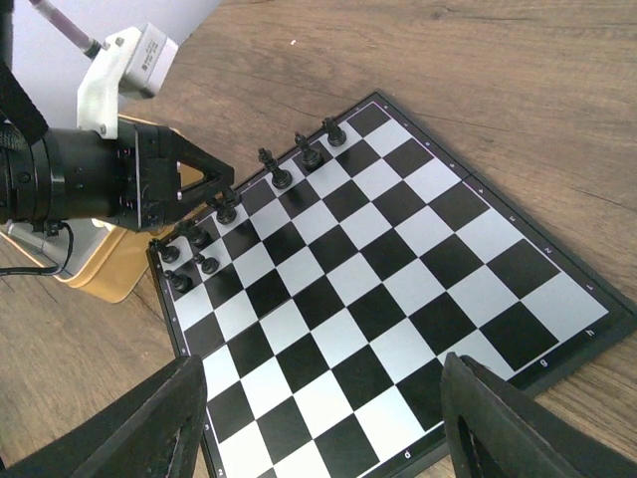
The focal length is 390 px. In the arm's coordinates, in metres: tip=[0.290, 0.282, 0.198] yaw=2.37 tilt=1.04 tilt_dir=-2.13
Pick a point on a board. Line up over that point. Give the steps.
Board: pixel (392, 261)
Where the gripper would land: (418, 439)
Error right in the image: about -0.004 m
Error up in the image: about 0.117 m
Image right, in the arm's axes = (cos(yaw), sin(yaw)) = (cos(2.37), sin(2.37)) = (-0.717, 0.697)
Image up, in the arm's axes = (-sin(yaw), cos(yaw)) = (-0.697, -0.717)
Move = error right * image right + error up * image up = -0.004 * (-0.717, 0.697) + 0.117 * (-0.697, -0.717) = (-0.079, -0.087) m
Target = tip + move = (0.290, 0.282) + (-0.079, -0.087) = (0.211, 0.195) m
Distance to move = sqrt((-0.079)^2 + (-0.087)^2) = 0.118 m
Lined up before moving (within 0.02 m)? 0.118 >= 0.02, so no
